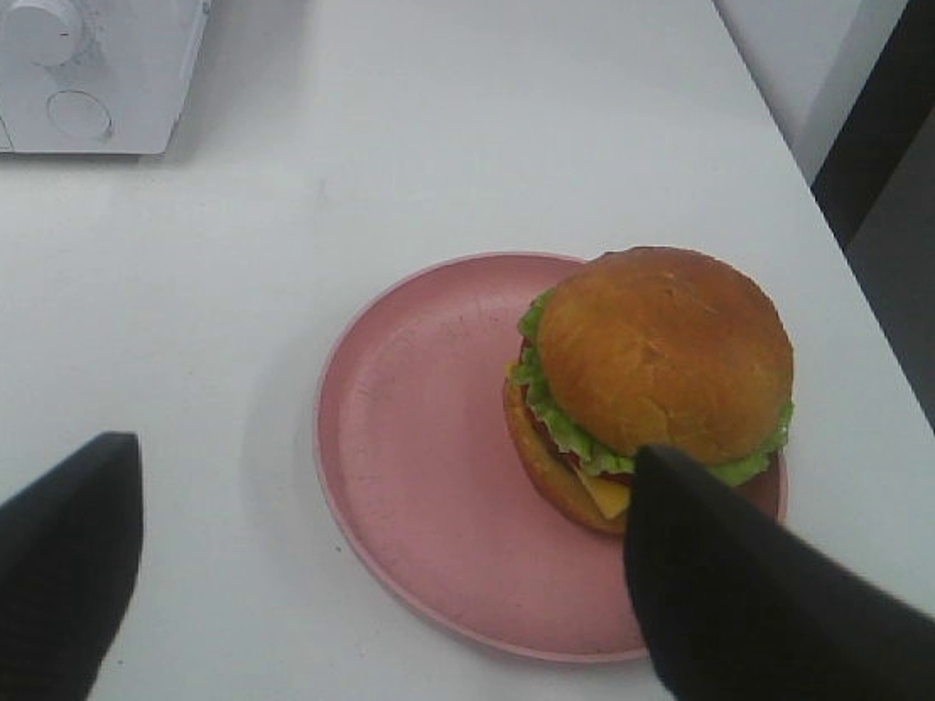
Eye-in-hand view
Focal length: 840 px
Vertically, in the tool's frame, how far is it from the tool tip's line to the dial seen at (x=44, y=21) in centimeters? Use a full sentence. In the wrist view, the vertical jog that puts the tool tip in line with the dial seen at (x=44, y=21) is 4.5 centimeters up.
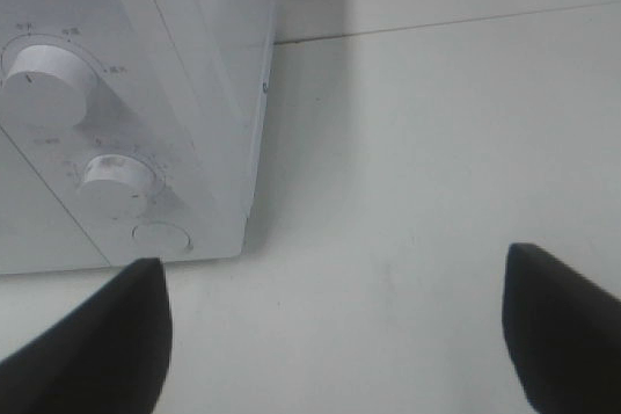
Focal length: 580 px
Vertically, in the tool's frame, how far is it from the tool tip's line to the dial seen at (x=49, y=84) in centimeters? Use a full sentence. In the wrist view, the vertical jog that puts the tool tip in line with the dial seen at (x=49, y=84) is 1.0 centimeters up.
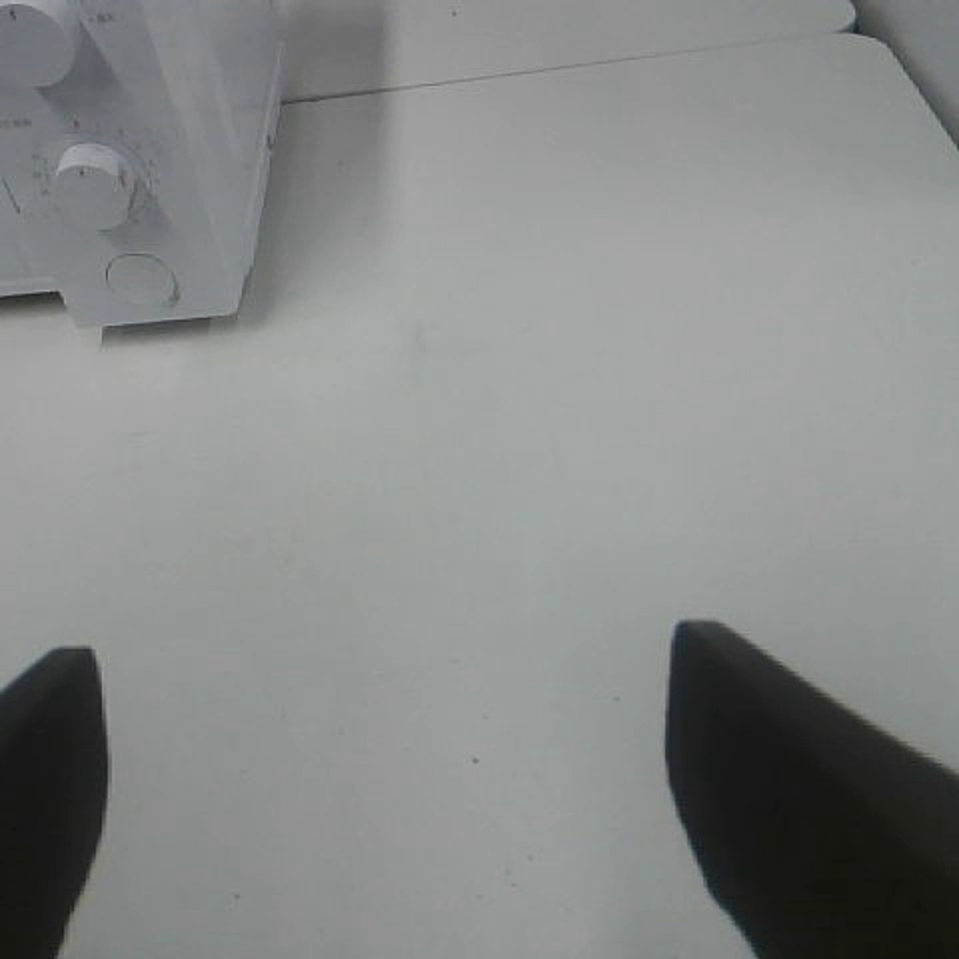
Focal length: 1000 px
Vertically, in the tool's frame, how far is it from the tool tip's line to the dial seen at (x=32, y=38) in centimeters? Use a full sentence. In the wrist view, the vertical jog that puts the tool tip in line with the dial seen at (x=32, y=38) is 8.5 centimeters up.
